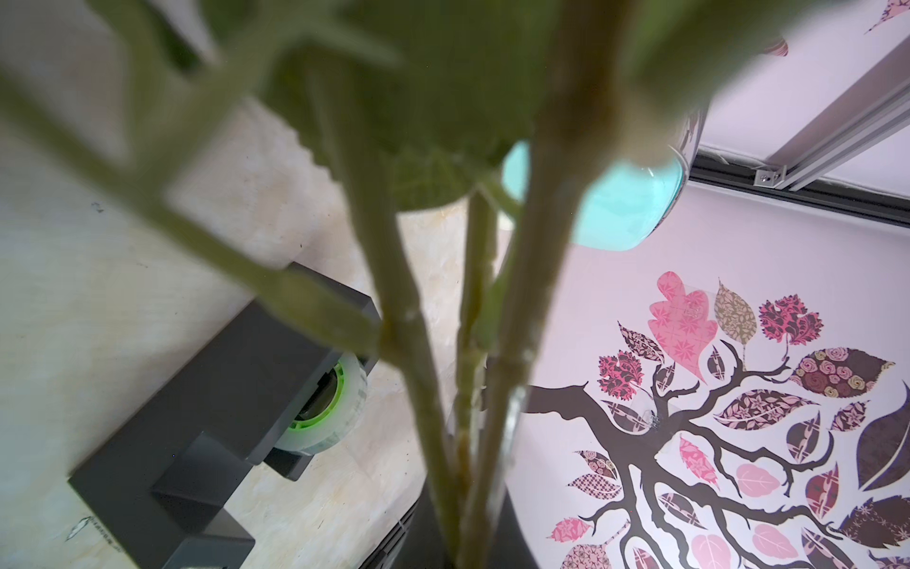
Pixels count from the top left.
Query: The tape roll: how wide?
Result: The tape roll: about 2.2 centimeters.
